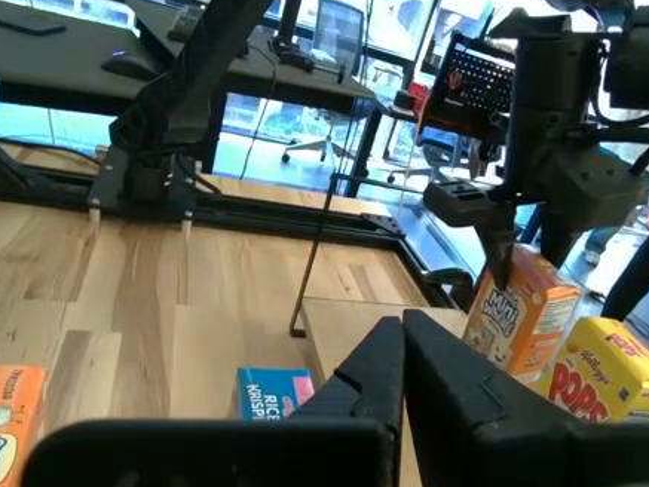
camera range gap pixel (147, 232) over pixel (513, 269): 22cm
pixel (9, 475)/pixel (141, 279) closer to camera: pixel (9, 475)
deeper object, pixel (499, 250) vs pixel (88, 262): pixel (88, 262)
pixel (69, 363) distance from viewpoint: 41cm
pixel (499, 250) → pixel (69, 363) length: 36cm
